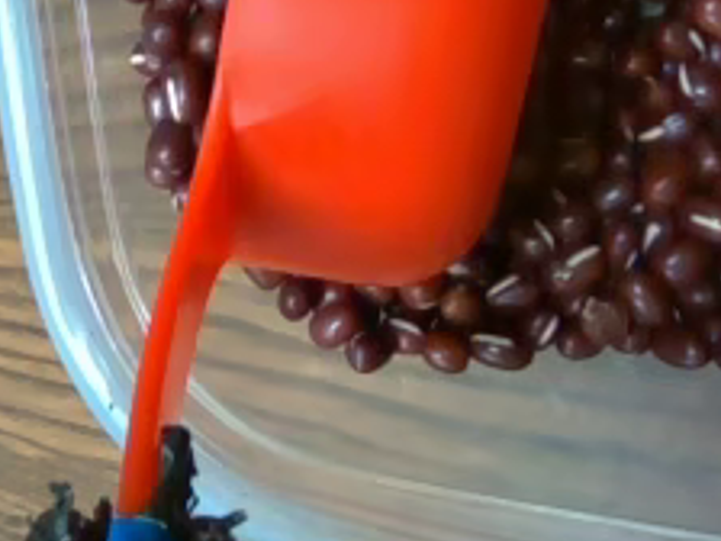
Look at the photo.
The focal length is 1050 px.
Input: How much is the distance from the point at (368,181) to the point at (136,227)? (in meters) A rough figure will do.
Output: 0.04 m.
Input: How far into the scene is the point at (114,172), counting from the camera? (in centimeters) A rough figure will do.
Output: 13 cm.
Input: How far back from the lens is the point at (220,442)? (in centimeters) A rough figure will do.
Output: 22 cm.
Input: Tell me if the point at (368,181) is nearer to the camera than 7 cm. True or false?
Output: False.
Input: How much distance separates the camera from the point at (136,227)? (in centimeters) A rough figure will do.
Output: 14 cm.
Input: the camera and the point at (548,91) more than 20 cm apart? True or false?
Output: False.
